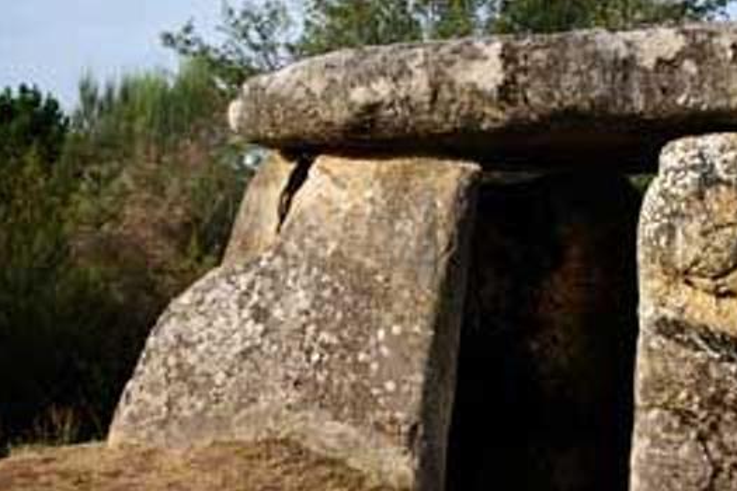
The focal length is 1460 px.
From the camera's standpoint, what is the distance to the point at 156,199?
1419 centimetres

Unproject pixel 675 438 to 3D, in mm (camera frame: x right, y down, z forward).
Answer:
(1282, 805, 6050)

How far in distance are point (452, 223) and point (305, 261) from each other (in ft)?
2.59

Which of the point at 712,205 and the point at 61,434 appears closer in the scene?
the point at 712,205

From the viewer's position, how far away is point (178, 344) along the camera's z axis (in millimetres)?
7322

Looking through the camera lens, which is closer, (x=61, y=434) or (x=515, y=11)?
(x=61, y=434)

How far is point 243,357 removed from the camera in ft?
23.5

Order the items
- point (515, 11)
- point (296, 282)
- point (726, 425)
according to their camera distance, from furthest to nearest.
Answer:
point (515, 11) > point (296, 282) > point (726, 425)

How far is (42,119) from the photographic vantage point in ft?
58.1

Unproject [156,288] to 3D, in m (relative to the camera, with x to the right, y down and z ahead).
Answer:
(-1.64, 0.33, 11.39)

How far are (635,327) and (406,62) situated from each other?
7.73 ft

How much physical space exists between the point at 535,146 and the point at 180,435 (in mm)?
2250

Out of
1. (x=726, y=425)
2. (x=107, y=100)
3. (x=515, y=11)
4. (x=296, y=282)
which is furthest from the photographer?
(x=107, y=100)

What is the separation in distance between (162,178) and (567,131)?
8497 mm

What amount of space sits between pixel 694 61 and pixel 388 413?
6.95 feet

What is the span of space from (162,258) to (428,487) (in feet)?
20.8

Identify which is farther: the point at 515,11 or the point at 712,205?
the point at 515,11

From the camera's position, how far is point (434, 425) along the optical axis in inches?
271

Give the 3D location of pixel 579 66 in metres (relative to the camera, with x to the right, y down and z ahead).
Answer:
(0.95, -0.80, 6.59)

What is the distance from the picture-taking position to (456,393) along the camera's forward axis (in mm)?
8257

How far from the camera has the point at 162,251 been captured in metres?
12.9

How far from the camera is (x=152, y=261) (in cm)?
1261

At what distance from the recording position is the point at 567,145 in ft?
23.8
